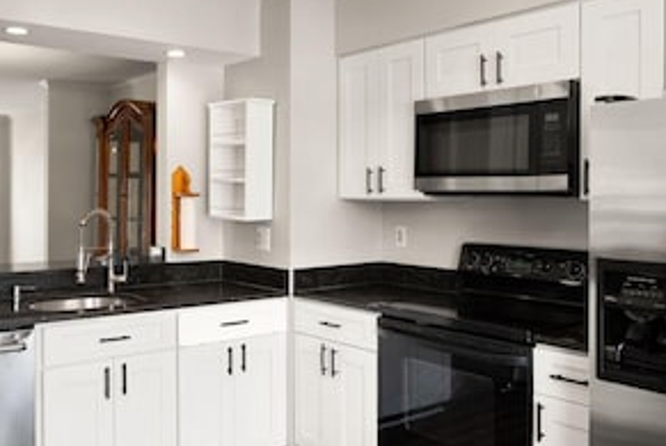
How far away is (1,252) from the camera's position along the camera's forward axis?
6.72m

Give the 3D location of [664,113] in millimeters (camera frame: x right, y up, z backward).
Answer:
(925, 310, -2072)

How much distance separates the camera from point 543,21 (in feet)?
9.60

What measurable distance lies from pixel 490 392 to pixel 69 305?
6.64 ft

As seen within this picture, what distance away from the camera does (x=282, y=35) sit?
3735 millimetres

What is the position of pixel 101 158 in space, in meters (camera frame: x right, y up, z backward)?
(-1.94, 0.54, -5.92)

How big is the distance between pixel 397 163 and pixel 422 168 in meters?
0.22

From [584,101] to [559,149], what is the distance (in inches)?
8.0

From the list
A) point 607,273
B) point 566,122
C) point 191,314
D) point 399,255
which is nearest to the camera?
point 607,273

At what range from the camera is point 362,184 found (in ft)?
12.2

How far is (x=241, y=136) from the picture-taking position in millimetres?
3809

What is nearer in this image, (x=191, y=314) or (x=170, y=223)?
(x=191, y=314)

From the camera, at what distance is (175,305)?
330cm

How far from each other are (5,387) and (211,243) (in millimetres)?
1595

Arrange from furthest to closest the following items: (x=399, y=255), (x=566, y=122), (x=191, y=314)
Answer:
1. (x=399, y=255)
2. (x=191, y=314)
3. (x=566, y=122)

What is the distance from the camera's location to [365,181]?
3.72 m

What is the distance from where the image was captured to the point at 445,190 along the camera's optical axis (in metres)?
3.23

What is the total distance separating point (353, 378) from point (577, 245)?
3.77 ft

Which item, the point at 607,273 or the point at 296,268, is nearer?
the point at 607,273

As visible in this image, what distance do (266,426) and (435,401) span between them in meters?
1.05

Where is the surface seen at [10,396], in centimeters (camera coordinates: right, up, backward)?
(-127, -68, -277)

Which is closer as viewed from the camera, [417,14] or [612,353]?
[612,353]

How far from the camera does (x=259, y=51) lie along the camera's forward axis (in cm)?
390
